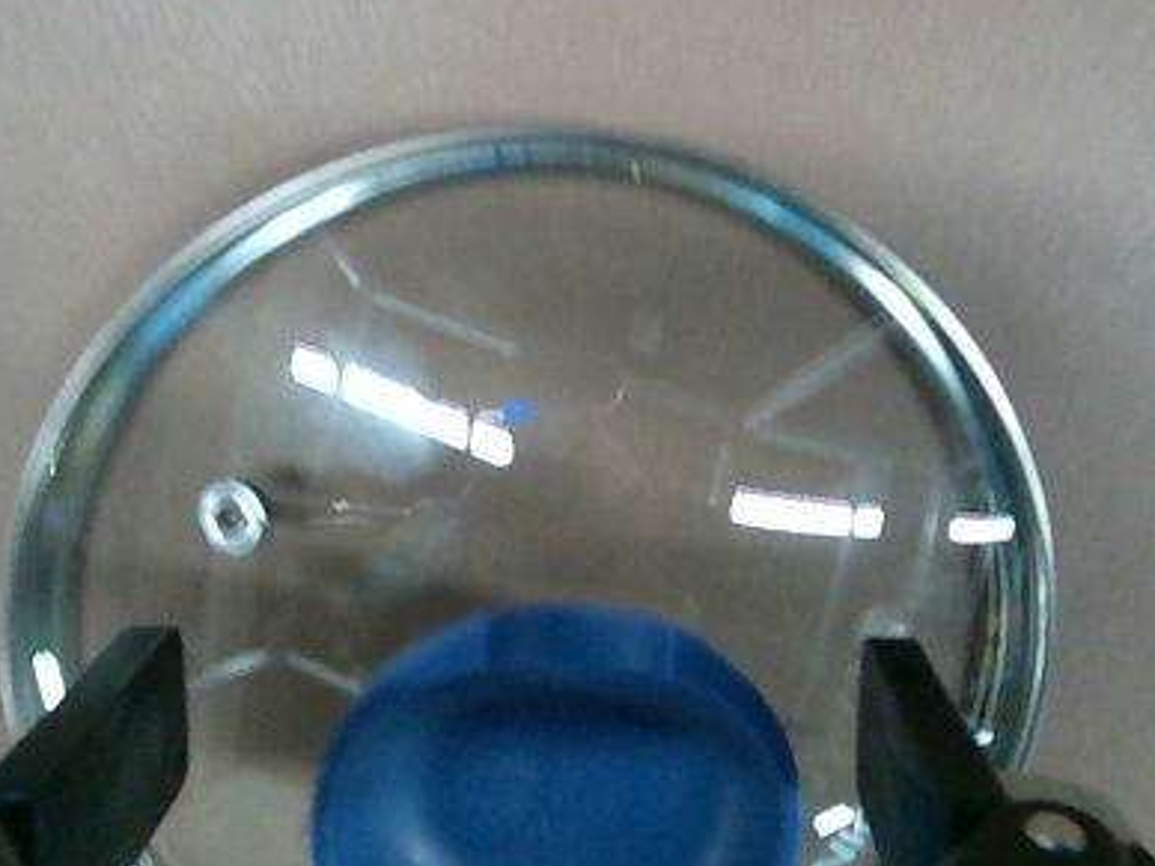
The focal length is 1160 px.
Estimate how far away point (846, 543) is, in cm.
19.9
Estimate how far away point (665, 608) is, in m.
0.197
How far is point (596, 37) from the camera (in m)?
0.184
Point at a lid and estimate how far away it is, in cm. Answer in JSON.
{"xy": [477, 373], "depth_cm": 18.9}
